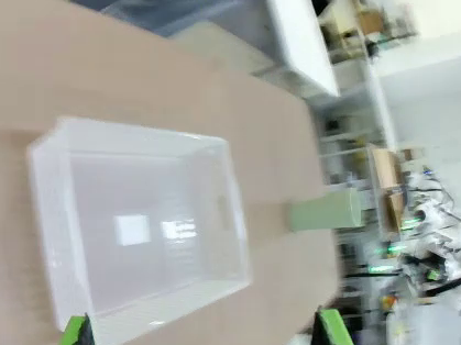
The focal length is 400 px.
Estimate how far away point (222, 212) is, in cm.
57.2
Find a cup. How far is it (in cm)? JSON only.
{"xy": [326, 211], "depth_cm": 82.6}
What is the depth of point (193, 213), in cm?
59.0
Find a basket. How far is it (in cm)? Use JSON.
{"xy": [136, 230], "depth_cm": 49.4}
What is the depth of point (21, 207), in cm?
37.1
